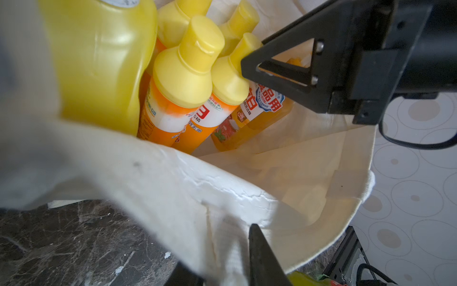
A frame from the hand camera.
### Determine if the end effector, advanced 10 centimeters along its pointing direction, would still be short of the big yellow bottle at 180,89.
No

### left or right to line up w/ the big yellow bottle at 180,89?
Left

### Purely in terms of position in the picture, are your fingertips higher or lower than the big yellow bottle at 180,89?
Lower

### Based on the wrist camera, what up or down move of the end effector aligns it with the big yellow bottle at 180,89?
6.5 centimeters up

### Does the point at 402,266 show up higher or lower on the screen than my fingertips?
Lower

